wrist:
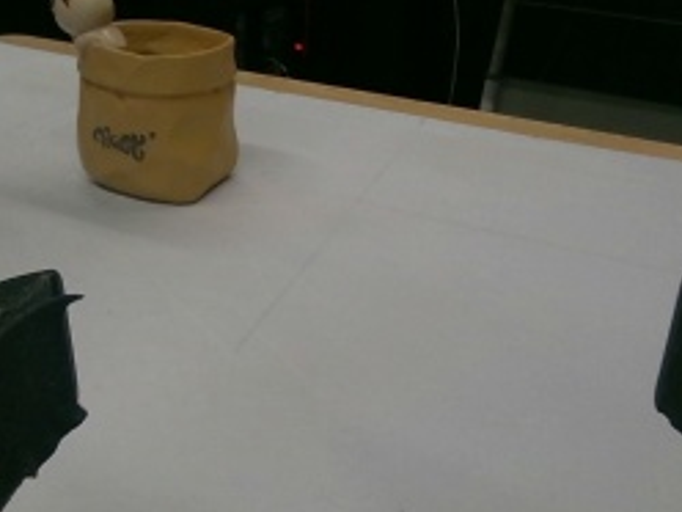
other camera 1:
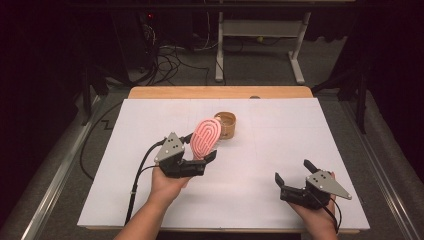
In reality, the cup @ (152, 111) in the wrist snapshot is 0.077 meters wide.
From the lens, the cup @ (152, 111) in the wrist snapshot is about 0.283 meters away.
